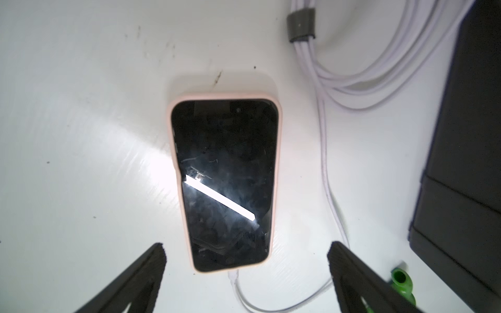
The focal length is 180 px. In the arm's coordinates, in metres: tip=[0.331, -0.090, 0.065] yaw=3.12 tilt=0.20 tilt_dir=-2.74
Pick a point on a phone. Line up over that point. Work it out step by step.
Phone: at (225, 184)
Spot straight below the gripper: (236, 196)
Error right in the image ~ -0.009 m
Error up in the image ~ 0.011 m
Image right, in the arm's axes = (cos(yaw), sin(yaw)) = (cos(3.12), sin(3.12)) = (-1.000, 0.022)
Image up, in the arm's axes = (-sin(yaw), cos(yaw)) = (-0.022, -1.000)
Move = error right * image right + error up * image up = -0.009 * (-1.000, 0.022) + 0.011 * (-0.022, -1.000) = (0.009, -0.011) m
Target = tip + move = (0.331, -0.090) + (0.009, -0.011) = (0.340, -0.101) m
Length of the move = sqrt(0.009**2 + (-0.011)**2) = 0.014 m
Lined up to begin with (within 0.02 m)? 0.014 < 0.02, so yes
